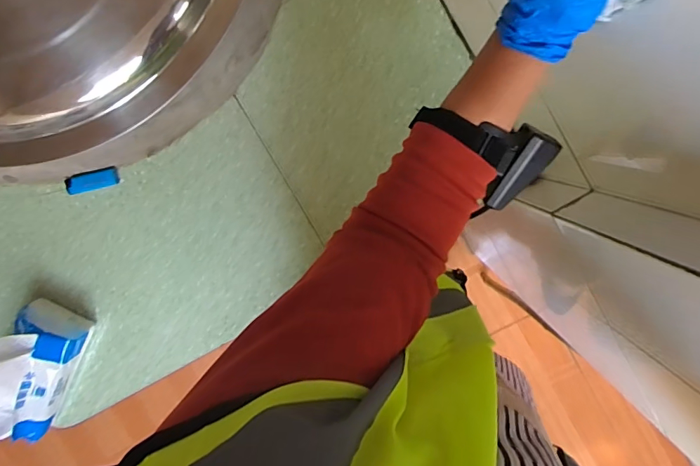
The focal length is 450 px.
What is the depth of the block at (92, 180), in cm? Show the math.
Opposite edges: (65, 187), (119, 175)
Real span ≈ 7.8 cm
Apparent span = sqrt((119 - 65)^2 + (187 - 175)^2) = 55 px
Distance from the camera = focal length * real span / apparent span = 450 * 7.8 / 55 = 63.8 cm
